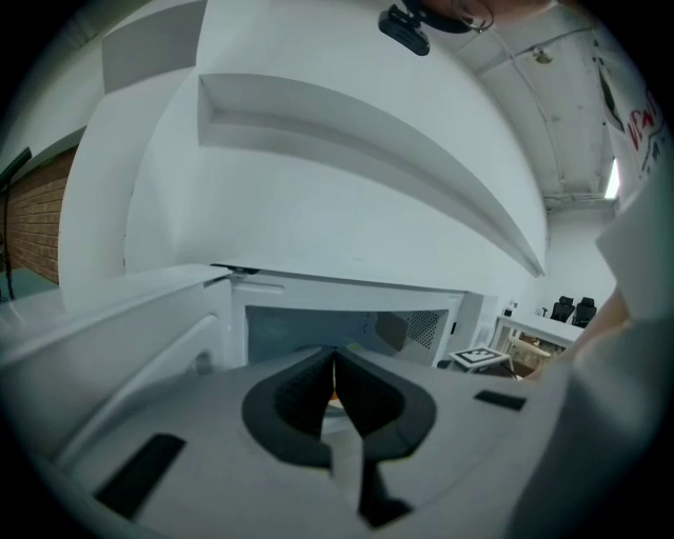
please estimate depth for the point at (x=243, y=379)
About 5.8 centimeters.

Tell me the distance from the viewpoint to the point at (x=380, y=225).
54.8 centimeters from the camera.

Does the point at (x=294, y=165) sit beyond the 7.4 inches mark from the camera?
yep

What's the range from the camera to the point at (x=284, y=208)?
It's roughly 43.9 centimeters from the lens.

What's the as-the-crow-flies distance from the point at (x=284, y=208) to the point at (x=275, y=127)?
The distance is about 28.5 centimeters.

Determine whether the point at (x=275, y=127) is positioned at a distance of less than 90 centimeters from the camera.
yep

